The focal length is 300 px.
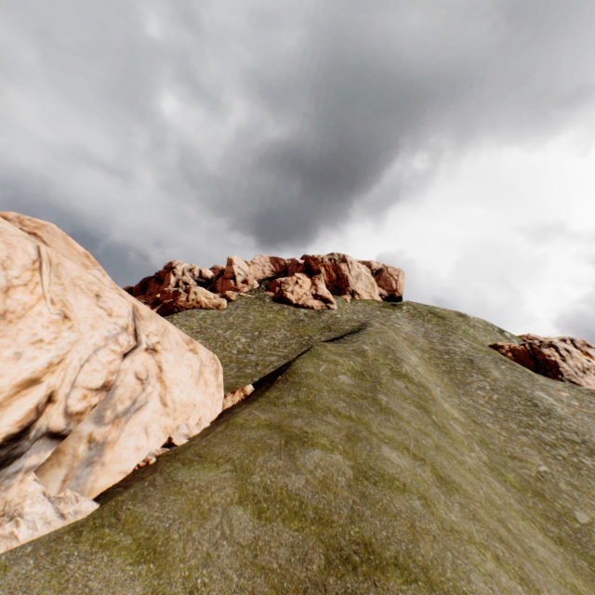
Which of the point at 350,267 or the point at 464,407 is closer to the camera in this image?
the point at 464,407

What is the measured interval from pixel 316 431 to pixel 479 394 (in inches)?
930

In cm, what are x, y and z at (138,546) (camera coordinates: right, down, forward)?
(-404, 633, 758)

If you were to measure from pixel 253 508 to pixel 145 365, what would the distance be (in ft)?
23.6

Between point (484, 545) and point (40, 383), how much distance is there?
14.2 m

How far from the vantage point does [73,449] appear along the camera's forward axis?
959 centimetres

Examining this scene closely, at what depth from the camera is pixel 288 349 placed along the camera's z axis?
36.8 meters

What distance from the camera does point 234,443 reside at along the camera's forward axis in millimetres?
12094

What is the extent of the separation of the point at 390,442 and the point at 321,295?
45287 mm

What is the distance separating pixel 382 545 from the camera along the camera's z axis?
8.59m

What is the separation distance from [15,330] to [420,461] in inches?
604

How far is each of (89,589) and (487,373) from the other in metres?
39.4

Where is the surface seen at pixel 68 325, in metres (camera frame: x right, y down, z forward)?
(-6.44, 0.80, 8.36)

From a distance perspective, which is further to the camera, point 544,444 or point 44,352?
point 544,444

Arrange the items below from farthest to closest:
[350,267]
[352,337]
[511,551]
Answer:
[350,267] > [352,337] > [511,551]

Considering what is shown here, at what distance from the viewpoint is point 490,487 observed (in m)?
14.9

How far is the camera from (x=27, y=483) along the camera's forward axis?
769 centimetres

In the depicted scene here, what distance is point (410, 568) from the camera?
802 cm

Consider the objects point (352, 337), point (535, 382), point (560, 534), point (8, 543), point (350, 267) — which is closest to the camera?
point (8, 543)

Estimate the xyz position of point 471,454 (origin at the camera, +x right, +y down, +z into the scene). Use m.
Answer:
(10.31, 9.26, 17.59)

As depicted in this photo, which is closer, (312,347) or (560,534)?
(560,534)

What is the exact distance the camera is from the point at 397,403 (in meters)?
19.3

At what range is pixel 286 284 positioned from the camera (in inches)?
2446
